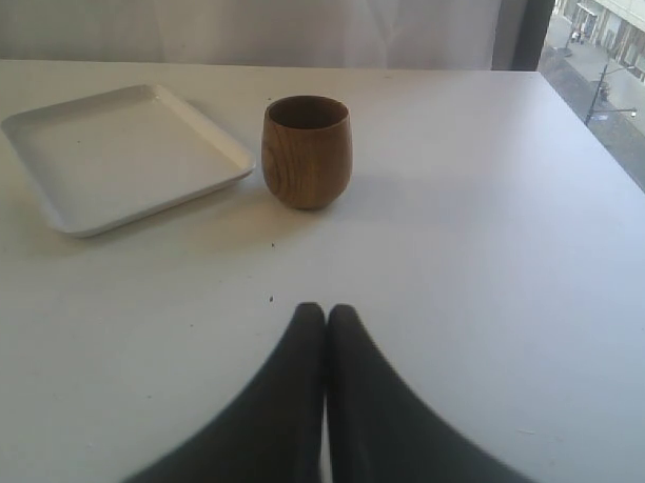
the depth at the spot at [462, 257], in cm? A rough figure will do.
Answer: Roughly 42 centimetres from the viewpoint.
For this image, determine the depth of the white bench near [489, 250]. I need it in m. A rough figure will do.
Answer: Roughly 0.42 metres.
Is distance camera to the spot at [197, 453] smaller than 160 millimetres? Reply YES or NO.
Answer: YES
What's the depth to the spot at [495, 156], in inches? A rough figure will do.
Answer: About 22 inches from the camera.
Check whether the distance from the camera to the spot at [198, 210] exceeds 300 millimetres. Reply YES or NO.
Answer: YES
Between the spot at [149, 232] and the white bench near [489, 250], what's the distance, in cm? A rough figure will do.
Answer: Roughly 28 centimetres.
